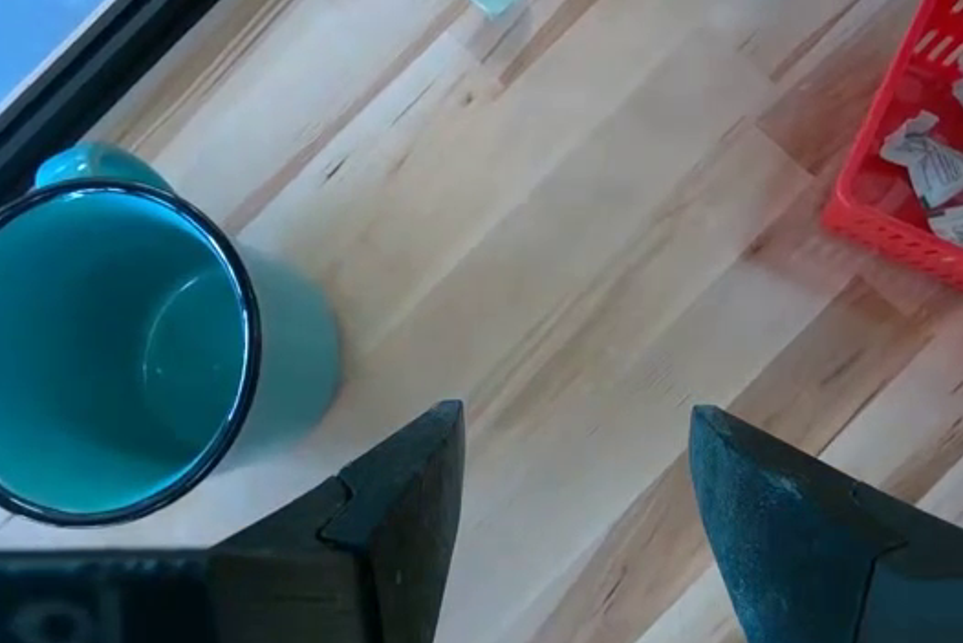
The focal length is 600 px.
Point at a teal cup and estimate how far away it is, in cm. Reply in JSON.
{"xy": [107, 381], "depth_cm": 24.9}
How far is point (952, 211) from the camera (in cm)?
26.2
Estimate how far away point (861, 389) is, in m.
0.268
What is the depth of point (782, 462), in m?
0.082
